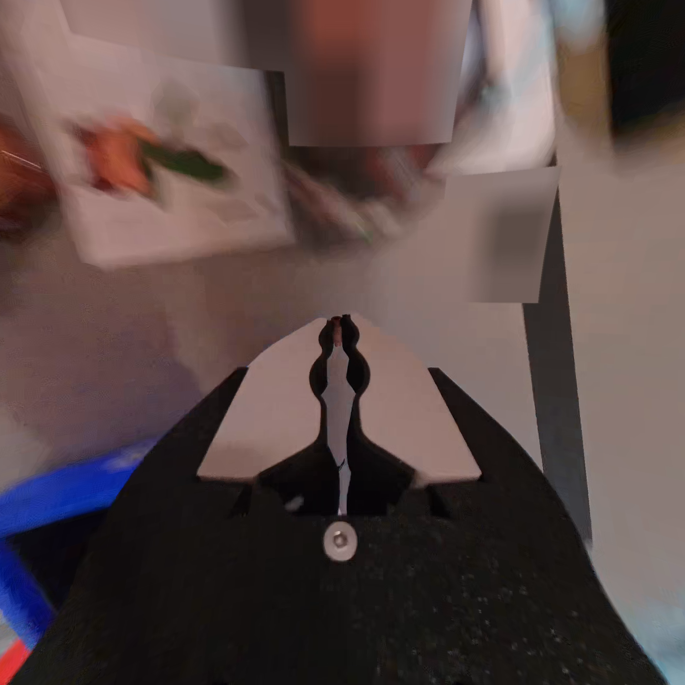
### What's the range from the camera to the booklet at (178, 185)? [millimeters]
I'd say 248 millimeters.

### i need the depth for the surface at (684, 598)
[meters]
It's 0.357 meters away.

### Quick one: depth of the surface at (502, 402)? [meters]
Close to 0.302 meters.

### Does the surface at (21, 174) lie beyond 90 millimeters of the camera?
yes

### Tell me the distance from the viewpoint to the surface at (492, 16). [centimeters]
Depth: 24.0 centimeters.

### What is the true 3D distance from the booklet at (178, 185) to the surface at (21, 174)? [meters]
Around 0.103 meters.

